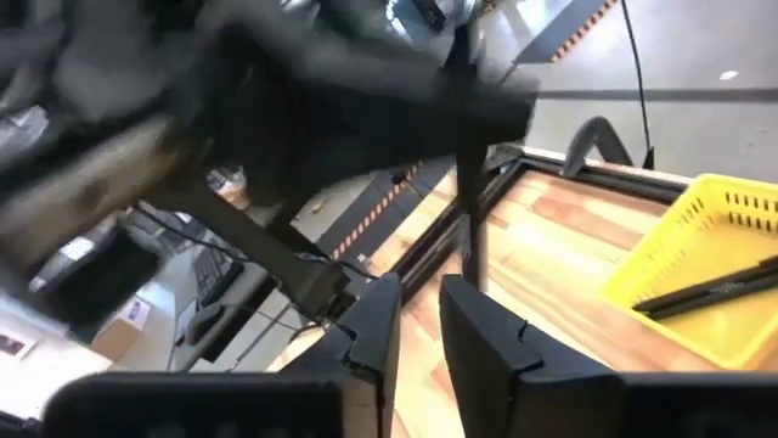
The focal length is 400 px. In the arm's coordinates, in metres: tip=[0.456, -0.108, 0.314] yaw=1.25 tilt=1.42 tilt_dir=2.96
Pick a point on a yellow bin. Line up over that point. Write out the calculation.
Yellow bin: pixel (711, 237)
Going straight down, the gripper lands: below the image
Offset right in the image ≈ 0.139 m
Offset up in the image ≈ 0.226 m
Image right, in the arm's axes = (cos(yaw), sin(yaw)) = (cos(1.25), sin(1.25)) = (0.315, 0.949)
Image up, in the arm's axes = (-sin(yaw), cos(yaw)) = (-0.949, 0.315)
Move = offset right × image right + offset up × image up = 0.139 × (0.315, 0.949) + 0.226 × (-0.949, 0.315) = (-0.171, 0.203) m
New position = tip + move = (0.456, -0.108) + (-0.171, 0.203) = (0.285, 0.095) m
Distance to move = √((-0.171)² + 0.203²) = 0.265 m
Lined up already (within 0.02 m)? 0.265 ≥ 0.02, so no
